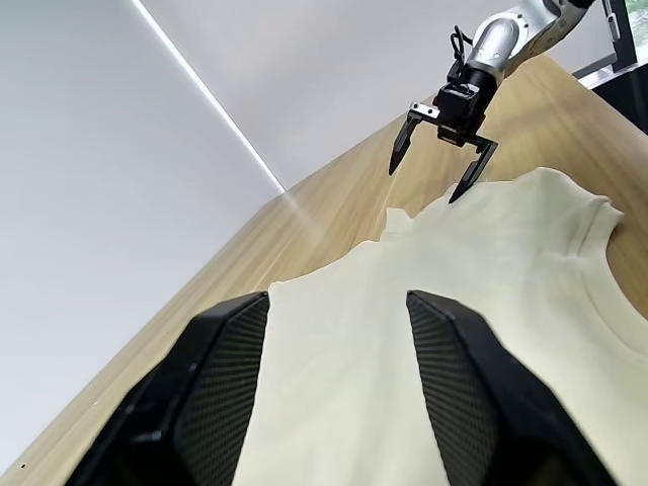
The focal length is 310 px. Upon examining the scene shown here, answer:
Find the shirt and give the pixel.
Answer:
[507, 282]

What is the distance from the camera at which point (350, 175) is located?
73.9 centimetres

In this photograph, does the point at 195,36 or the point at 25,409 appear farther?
the point at 195,36

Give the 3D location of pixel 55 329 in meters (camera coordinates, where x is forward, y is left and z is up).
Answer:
(0.548, 0.490, -0.119)

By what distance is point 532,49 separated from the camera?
35.9cm

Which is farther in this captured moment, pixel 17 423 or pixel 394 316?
pixel 17 423

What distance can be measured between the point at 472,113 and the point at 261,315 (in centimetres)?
37.4

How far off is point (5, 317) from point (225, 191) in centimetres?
60.6

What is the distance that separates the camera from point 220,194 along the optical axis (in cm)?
95.4

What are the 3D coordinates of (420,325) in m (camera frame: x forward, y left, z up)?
(0.090, -0.027, -0.018)

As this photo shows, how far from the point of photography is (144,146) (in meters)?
0.809

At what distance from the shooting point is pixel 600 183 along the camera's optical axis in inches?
10.78

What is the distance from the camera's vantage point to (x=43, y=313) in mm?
540

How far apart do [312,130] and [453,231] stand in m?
0.813

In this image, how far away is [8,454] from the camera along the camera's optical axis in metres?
0.455

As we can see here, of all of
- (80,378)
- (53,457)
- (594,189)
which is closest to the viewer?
(594,189)

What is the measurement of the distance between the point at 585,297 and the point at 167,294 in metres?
0.786

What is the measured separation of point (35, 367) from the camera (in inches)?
20.35
